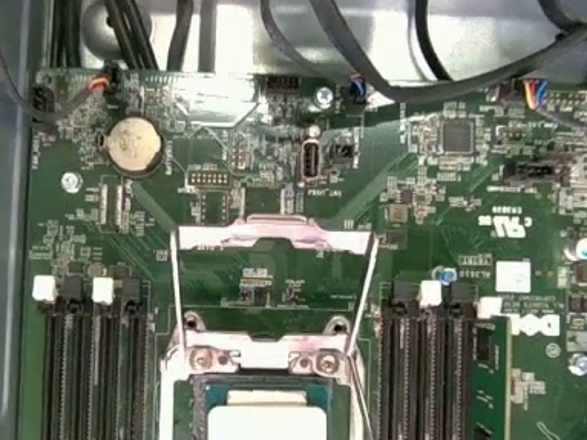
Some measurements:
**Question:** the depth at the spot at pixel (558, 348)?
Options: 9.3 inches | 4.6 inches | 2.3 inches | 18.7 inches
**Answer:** 9.3 inches

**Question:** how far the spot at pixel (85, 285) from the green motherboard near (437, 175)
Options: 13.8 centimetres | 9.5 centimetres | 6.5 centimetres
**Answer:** 13.8 centimetres

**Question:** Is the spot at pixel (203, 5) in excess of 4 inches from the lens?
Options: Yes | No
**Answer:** Yes

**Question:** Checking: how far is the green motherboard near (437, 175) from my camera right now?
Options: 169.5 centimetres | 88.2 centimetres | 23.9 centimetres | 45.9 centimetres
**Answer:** 23.9 centimetres

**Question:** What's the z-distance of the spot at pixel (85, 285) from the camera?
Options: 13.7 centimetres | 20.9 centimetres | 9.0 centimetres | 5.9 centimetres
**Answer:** 20.9 centimetres

